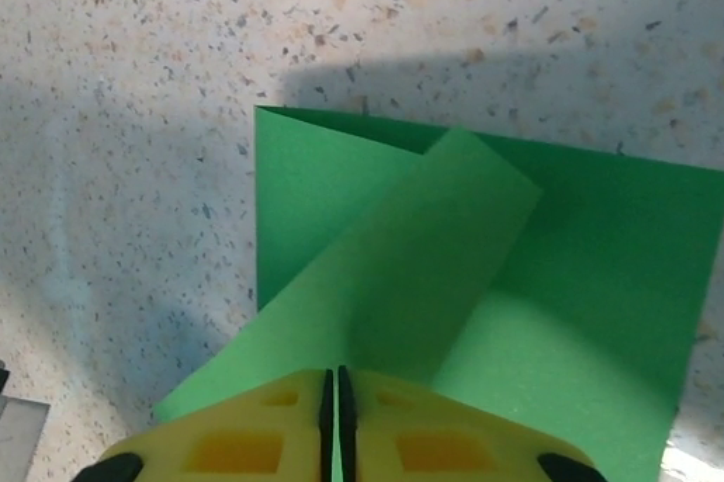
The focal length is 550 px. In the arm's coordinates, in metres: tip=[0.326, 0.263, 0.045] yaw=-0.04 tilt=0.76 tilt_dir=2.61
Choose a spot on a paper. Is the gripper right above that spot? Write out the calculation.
Paper: at (408, 257)
Where the gripper would land: (444, 332)
Gap right in the image: about 0.004 m
Gap up in the image: about 0.021 m
Image right, in the arm's axes = (cos(yaw), sin(yaw)) = (cos(-0.04), sin(-0.04)) = (0.999, -0.040)
Image up, in the arm's axes = (-sin(yaw), cos(yaw)) = (0.040, 0.999)
Move = gap right * image right + gap up * image up = 0.004 * (0.999, -0.040) + 0.021 * (0.040, 0.999) = (0.005, 0.021) m
New position = tip + move = (0.326, 0.263) + (0.005, 0.021) = (0.331, 0.284) m
Length of the move = sqrt(0.005^2 + 0.021^2) = 0.022 m
Lined up (within 0.02 m)? 0.022 >= 0.02, so no
